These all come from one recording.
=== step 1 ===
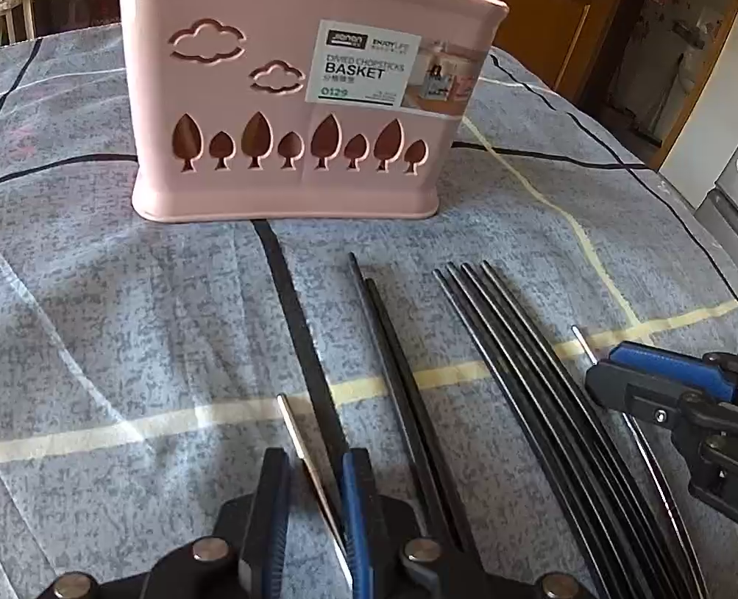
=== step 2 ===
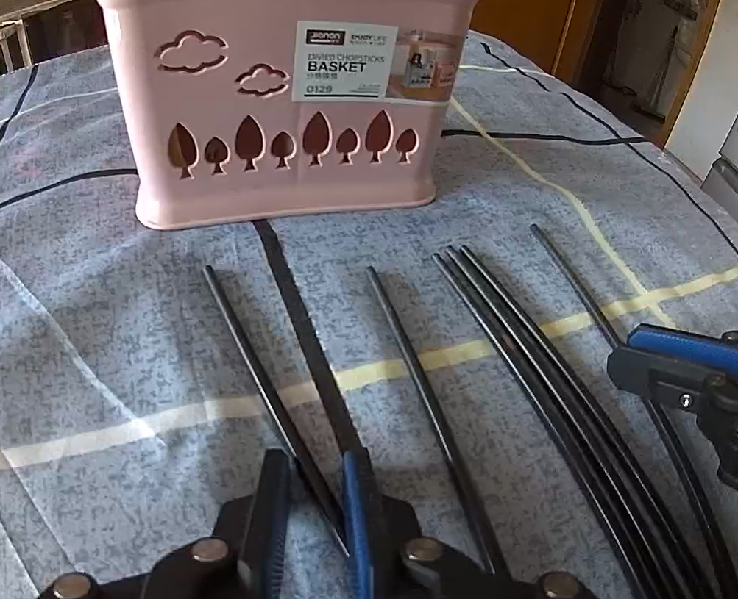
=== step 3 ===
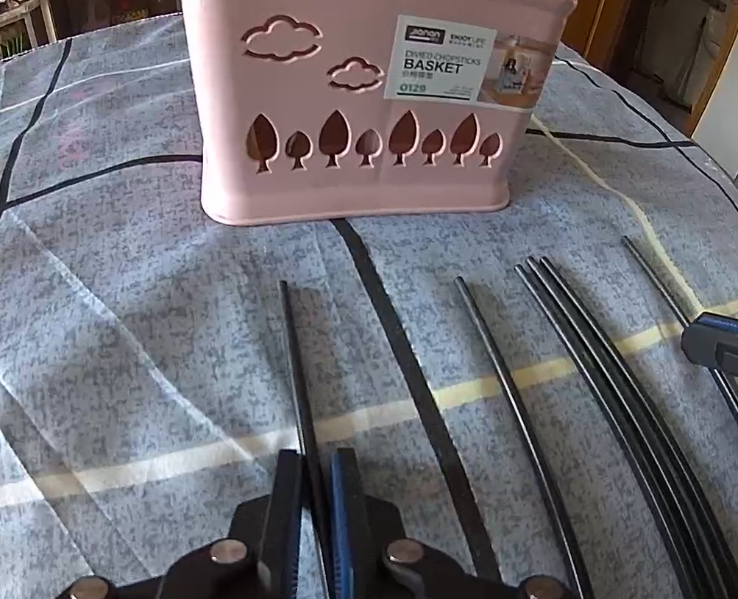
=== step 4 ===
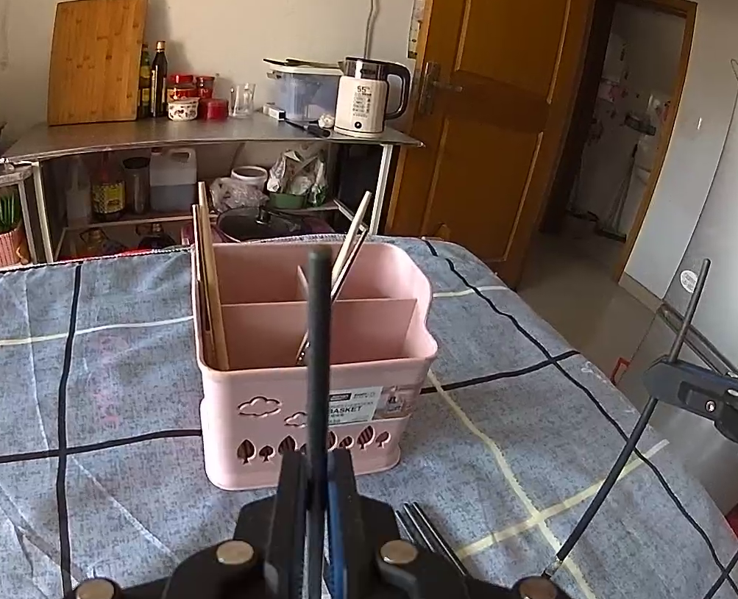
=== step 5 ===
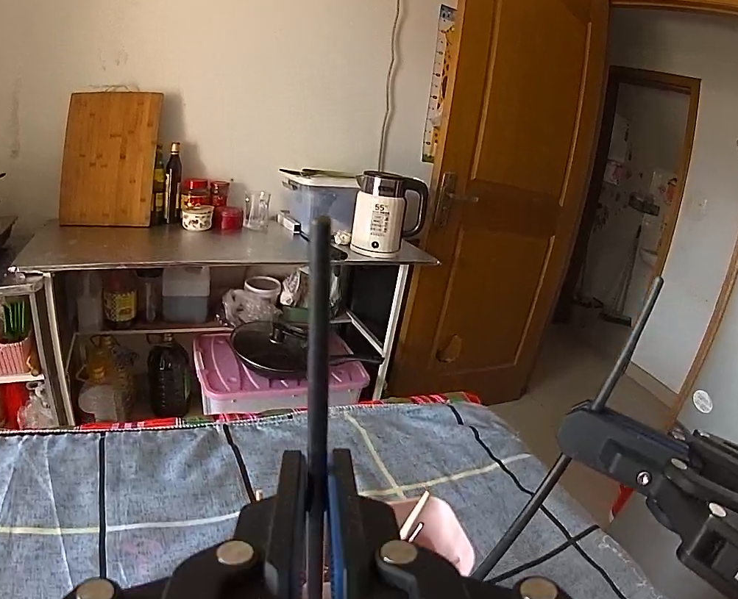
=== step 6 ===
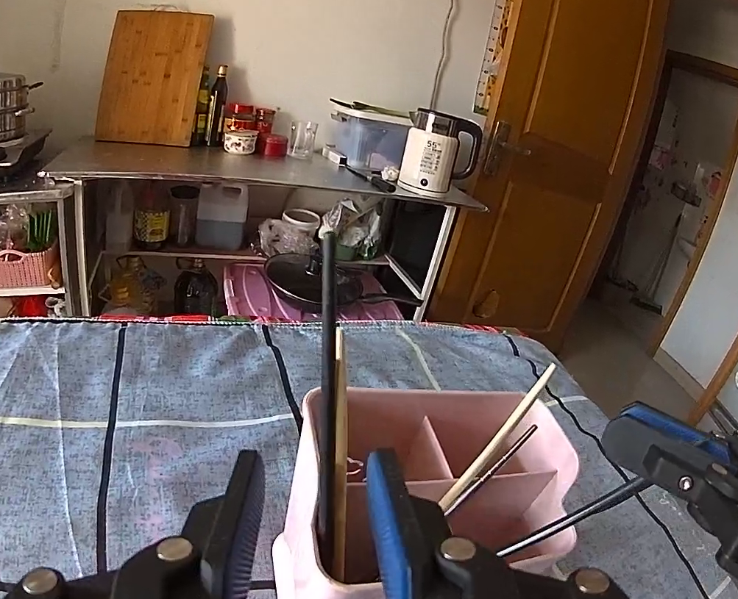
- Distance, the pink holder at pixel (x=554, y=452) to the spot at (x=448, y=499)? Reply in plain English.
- My estimate is 74 mm.
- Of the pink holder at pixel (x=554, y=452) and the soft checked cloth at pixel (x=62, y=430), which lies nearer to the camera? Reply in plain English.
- The nearer one is the pink holder.
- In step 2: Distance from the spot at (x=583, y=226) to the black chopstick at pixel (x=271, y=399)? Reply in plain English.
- Straight line: 189 mm.
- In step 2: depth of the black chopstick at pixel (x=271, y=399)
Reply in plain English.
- Estimated at 133 mm.
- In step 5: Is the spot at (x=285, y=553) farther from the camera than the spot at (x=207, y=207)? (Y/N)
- N.
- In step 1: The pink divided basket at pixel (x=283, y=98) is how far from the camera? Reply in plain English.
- Roughly 156 mm from the viewpoint.
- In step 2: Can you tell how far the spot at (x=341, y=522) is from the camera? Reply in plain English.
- Somewhere near 111 mm.
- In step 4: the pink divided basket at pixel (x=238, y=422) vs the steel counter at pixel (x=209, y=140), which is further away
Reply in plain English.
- That's the steel counter.
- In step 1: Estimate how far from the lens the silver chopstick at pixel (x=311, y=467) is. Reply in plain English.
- 121 mm, roughly.
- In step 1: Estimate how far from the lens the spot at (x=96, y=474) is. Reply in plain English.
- Depth: 101 mm.
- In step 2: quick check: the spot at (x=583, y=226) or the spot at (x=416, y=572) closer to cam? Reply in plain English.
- The spot at (x=416, y=572) sits closer.
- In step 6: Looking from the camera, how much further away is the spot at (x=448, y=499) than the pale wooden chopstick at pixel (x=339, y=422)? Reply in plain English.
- 29 mm farther.
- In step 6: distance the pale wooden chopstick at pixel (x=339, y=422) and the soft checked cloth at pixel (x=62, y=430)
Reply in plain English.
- Roughly 266 mm.
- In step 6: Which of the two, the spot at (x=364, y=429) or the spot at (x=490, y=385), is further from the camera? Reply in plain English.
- The spot at (x=490, y=385) is farther.
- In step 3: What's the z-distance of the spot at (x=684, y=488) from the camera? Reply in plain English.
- 129 mm or so.
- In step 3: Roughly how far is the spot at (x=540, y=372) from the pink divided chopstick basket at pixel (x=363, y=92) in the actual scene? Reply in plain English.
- I'd say 117 mm.
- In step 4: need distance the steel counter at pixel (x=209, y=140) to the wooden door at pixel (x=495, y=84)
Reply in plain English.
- ~1025 mm
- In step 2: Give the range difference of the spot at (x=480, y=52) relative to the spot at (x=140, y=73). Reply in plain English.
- Around 316 mm, I think.
